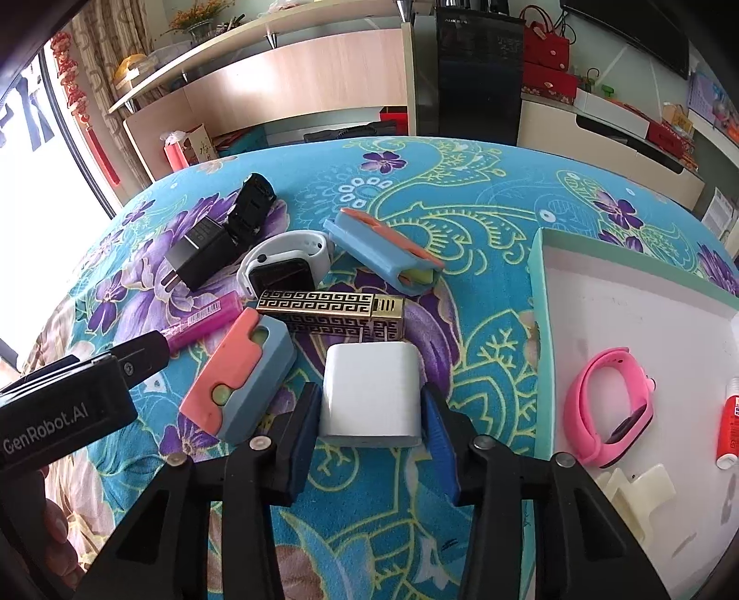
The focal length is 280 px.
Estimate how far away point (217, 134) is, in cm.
119.3
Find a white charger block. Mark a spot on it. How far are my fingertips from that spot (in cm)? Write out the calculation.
Where the fingertips would meet: at (370, 395), depth ≈ 12.9 cm
White charger block: at (370, 407), depth ≈ 10.6 cm
Forward = object depth - fingertip depth = 10.6 - 12.9 = -2.3 cm
Right of the fingertips ≈ 0.0 cm
Down from the fingertips ≈ -0.2 cm
Straight-line distance = sqrt(forward^2 + right^2 + down^2) = sqrt((-2.3)^2 + 0.0^2 + (-0.2)^2) = 2.3 cm
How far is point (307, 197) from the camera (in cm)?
23.1
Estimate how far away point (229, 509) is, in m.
0.049
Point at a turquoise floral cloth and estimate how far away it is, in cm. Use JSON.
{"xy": [373, 528], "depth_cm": 9.6}
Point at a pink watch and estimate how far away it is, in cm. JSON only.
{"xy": [581, 432], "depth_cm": 9.0}
